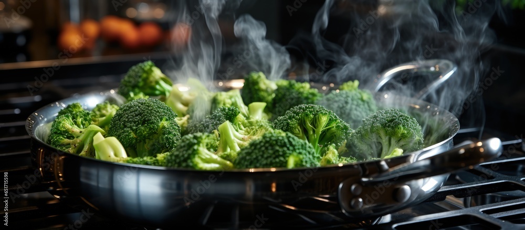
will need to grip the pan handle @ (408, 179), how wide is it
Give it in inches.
Probably around 1.2 in.
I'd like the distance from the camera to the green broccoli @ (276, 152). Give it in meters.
Approximately 0.533 m.
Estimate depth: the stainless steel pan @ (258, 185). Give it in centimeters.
Roughly 50.1 cm from the viewpoint.
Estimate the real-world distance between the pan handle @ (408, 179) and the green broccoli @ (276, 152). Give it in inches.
3.5 in or so.
